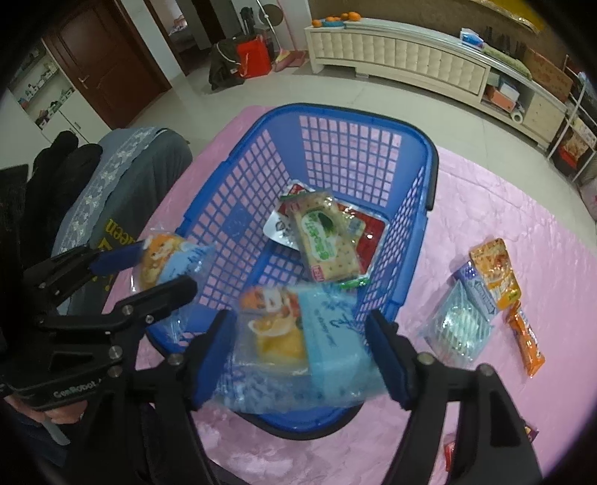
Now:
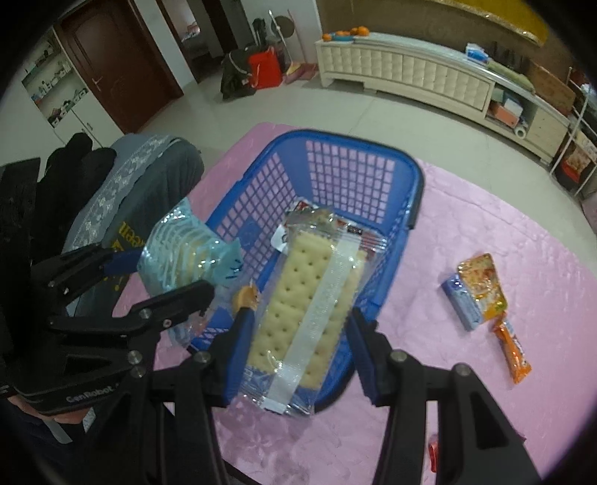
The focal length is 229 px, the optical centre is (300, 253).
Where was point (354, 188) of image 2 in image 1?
[355, 168]
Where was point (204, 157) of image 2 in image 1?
[192, 148]
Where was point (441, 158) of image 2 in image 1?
[437, 142]
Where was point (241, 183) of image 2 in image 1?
[227, 164]
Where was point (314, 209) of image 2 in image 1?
[311, 192]
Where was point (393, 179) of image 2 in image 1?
[399, 156]
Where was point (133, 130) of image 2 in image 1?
[121, 125]
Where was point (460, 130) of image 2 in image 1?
[456, 114]
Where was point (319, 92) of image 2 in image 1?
[310, 78]
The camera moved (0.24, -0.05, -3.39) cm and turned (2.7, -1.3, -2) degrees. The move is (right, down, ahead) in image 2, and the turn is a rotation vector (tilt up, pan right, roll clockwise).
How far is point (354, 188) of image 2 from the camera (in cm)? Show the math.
Match in image 1: (355, 168)
Lens distortion: too large to triangulate
Estimated depth: about 28.5 cm
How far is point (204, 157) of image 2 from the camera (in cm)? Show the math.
Match in image 1: (192, 148)
Lens distortion: too large to triangulate
Estimated depth: about 122.7 cm
